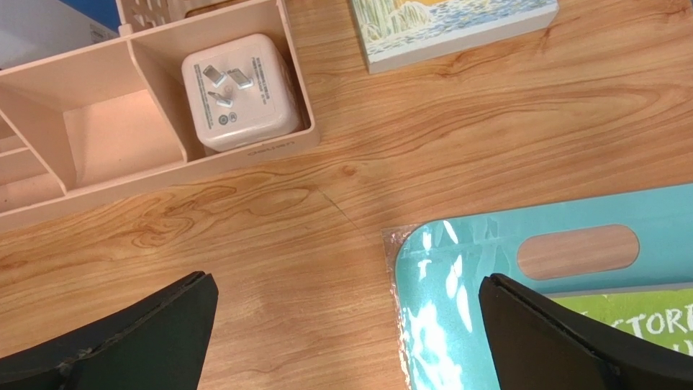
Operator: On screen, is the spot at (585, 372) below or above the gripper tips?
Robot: Below
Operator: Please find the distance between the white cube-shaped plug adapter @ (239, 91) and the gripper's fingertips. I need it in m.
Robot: ~0.161 meters
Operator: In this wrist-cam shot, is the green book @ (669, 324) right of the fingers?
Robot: Yes
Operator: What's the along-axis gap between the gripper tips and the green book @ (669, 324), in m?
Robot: ~0.055 meters
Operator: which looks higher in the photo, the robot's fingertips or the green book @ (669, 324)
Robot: The robot's fingertips
